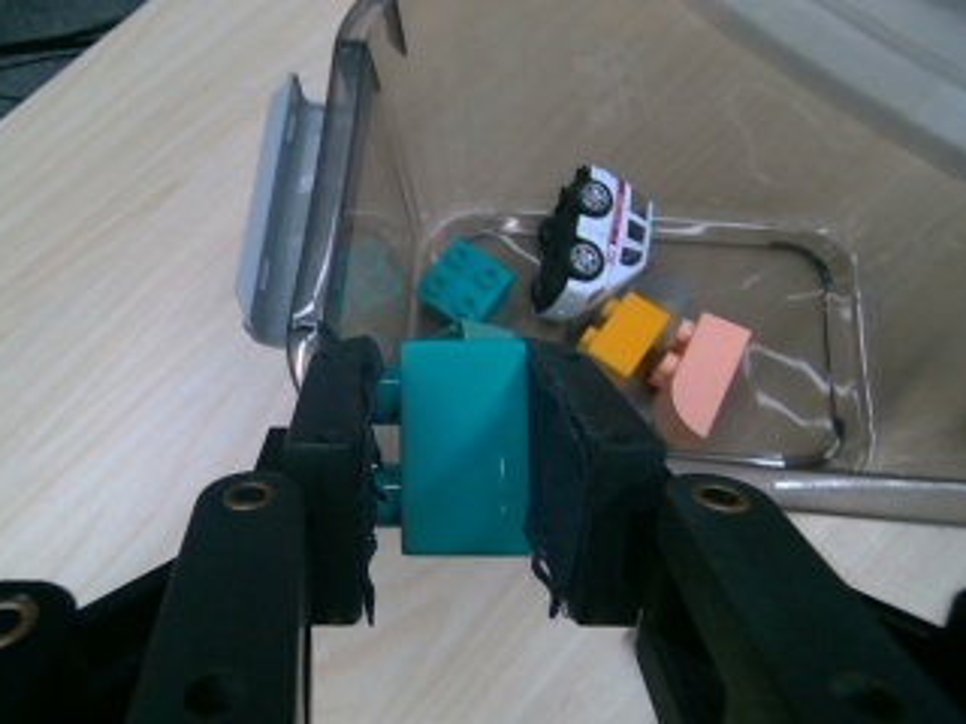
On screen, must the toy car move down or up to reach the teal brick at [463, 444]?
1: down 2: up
1
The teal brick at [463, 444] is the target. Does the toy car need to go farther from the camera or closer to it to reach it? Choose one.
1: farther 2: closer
2
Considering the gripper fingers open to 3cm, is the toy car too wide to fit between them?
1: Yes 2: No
1
